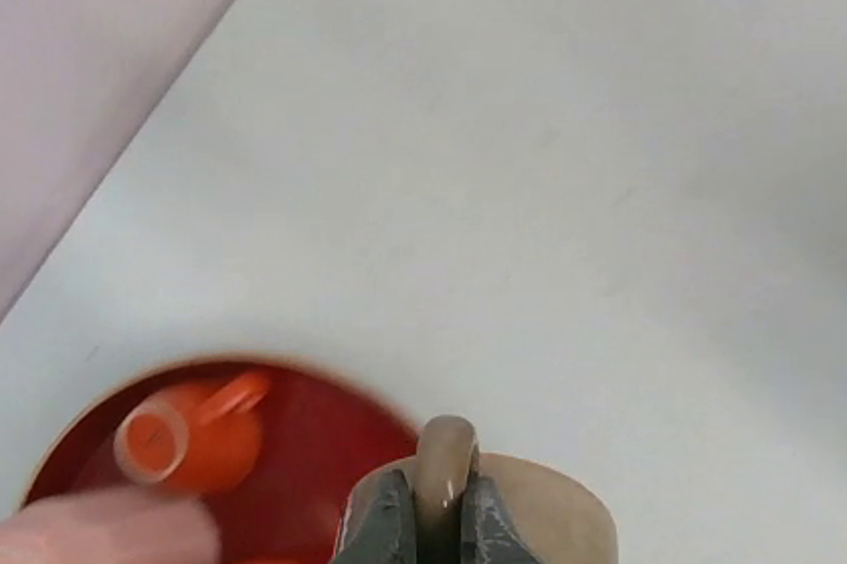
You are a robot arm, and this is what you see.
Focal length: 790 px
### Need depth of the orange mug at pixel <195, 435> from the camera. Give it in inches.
About 15.4 in from the camera.

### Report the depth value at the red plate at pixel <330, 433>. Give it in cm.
Its depth is about 42.8 cm.

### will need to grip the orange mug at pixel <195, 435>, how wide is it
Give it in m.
I'd put it at 0.074 m.

